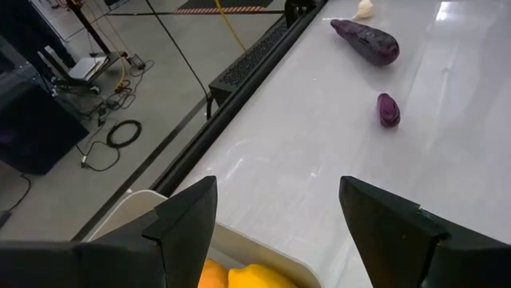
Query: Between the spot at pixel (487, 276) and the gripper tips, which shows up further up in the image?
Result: the gripper tips
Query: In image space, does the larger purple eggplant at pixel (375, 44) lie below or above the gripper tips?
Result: above
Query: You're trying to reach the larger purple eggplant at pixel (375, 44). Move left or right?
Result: right
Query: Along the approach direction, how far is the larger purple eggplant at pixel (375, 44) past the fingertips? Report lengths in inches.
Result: 12.3
